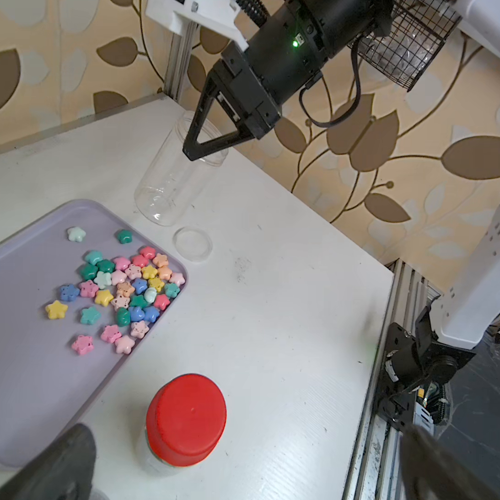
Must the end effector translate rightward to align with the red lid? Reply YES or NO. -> NO
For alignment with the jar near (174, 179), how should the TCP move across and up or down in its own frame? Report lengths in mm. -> Pointing the fingers straight at the jar near (174, 179) calls for a shift of 88 millimetres left and 10 millimetres up.
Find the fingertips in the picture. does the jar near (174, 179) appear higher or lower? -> The jar near (174, 179) is higher in the picture.
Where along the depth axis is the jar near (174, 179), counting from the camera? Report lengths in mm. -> The range from the camera to the jar near (174, 179) is 366 millimetres.
